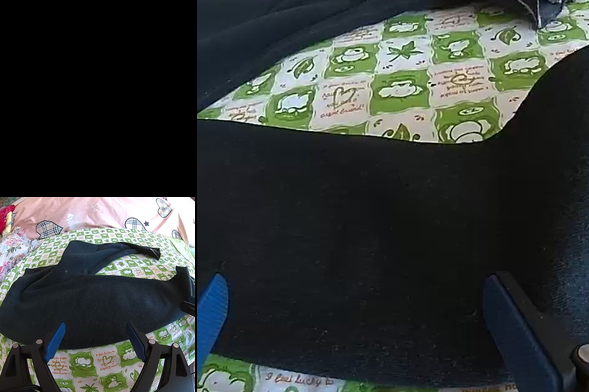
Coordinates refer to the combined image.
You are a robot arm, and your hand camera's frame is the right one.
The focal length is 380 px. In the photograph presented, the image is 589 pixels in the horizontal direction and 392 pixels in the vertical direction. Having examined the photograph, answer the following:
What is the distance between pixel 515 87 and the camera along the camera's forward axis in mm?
221

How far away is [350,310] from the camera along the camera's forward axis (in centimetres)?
15.4

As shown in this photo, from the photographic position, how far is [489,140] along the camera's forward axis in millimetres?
188

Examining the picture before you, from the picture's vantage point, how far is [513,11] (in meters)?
0.282

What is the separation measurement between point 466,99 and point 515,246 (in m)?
0.114

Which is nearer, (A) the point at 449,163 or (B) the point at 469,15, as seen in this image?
(A) the point at 449,163

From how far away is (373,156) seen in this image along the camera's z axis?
19.8 cm

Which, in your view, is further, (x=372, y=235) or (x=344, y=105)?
(x=344, y=105)

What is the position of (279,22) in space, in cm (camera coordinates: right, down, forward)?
(-9.9, -15.5, 30.3)

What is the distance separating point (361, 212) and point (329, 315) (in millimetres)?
52

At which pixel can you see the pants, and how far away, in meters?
[358,209], 0.184 meters

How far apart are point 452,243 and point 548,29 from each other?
198mm

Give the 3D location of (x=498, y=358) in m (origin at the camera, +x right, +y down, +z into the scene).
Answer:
(0.039, 0.058, 0.124)

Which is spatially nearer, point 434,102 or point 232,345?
point 232,345

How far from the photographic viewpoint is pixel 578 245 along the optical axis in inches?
4.67

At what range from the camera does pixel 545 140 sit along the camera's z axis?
14.0cm

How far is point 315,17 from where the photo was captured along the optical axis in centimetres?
31.0

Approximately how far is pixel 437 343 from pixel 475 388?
23mm
